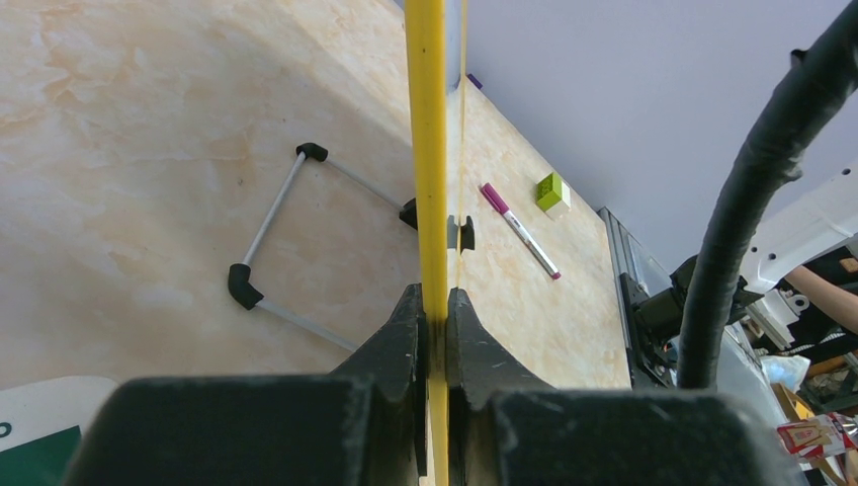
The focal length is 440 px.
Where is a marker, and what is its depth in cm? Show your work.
Position in the image: (487, 189)
Edge pixels: (483, 185), (558, 278)
Size in pixels = sqrt((558 - 483)**2 + (278 - 185)**2) = 119 px
True size ~ 14.3 cm
Depth = focal length * true size / size in pixels = 440 * 14.3 / 119 = 52.9 cm
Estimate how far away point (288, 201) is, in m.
0.300
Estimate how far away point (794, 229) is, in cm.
47.4
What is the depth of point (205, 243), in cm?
23.9
